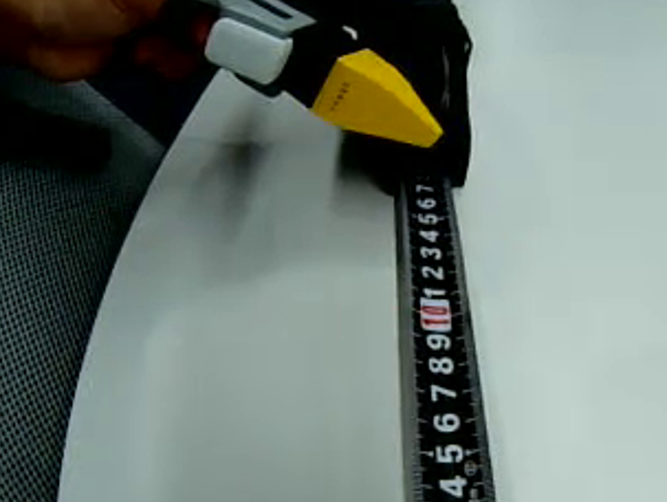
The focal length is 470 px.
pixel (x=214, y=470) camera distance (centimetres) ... 15.4
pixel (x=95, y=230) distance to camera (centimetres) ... 28.5
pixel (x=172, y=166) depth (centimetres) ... 30.7
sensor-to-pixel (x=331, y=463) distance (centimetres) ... 14.2
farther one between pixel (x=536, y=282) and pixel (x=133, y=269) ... pixel (x=133, y=269)
